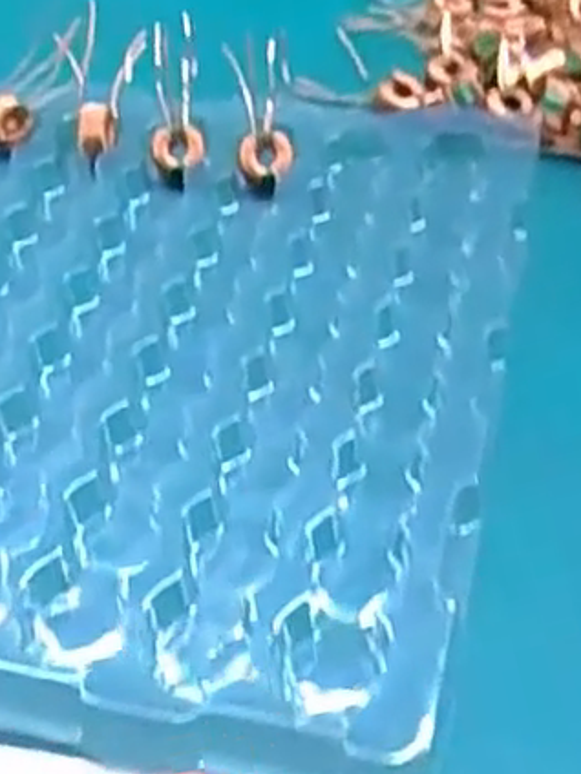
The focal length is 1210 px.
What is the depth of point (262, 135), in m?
0.481
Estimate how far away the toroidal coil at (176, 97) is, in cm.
49.3
